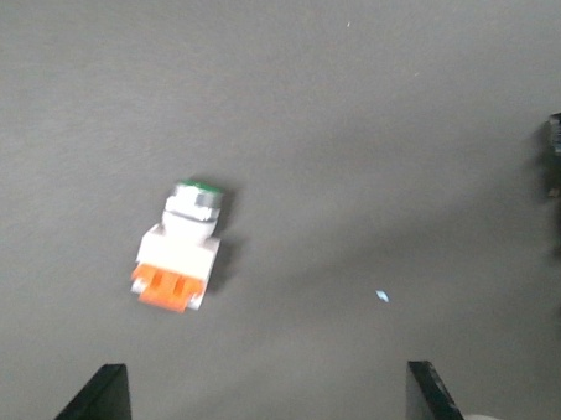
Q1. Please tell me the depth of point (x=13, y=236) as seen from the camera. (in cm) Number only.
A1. 27.2

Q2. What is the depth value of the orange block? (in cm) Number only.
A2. 24.7

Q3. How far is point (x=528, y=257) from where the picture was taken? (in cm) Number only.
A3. 28.0

